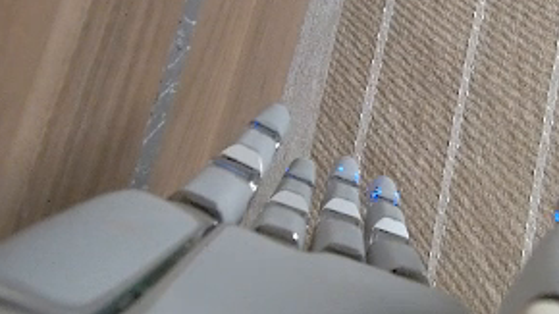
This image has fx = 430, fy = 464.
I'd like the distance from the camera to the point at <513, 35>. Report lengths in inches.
Around 17.9 in.
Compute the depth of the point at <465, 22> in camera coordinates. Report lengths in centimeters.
Around 46.7 cm.
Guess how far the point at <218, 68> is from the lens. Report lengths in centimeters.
Around 30.7 cm.
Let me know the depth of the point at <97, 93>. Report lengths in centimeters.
Around 19.5 cm.
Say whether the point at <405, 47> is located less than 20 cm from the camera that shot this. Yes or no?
No.
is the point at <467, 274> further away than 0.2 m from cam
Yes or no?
Yes.
